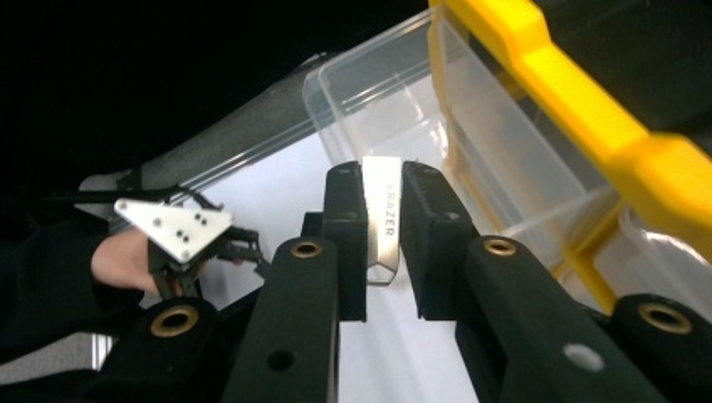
the surface at (x=108, y=148) distance to camera: 51.8 inches
farther-by the surface at (x=293, y=200) vs the surface at (x=529, y=269): 17.3 inches
camera depth of the surface at (x=452, y=78): 8.2 inches
distance the surface at (x=326, y=331) to the surface at (x=293, y=200): 18.2 inches
lens-to-surface at (x=580, y=74) distance: 5.1 inches
depth at the surface at (x=51, y=115): 43.1 inches
est. distance the surface at (x=108, y=148) to the surface at (x=452, y=78): 57.7 inches
